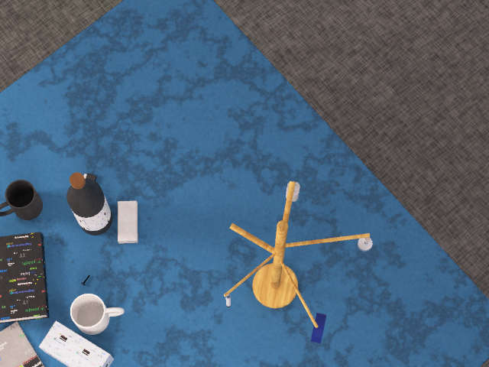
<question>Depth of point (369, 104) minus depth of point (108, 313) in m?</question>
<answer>approximately 1.00 metres</answer>
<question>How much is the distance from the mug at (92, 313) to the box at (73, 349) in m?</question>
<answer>approximately 0.12 metres</answer>
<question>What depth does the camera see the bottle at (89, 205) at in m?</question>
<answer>approximately 2.36 metres</answer>
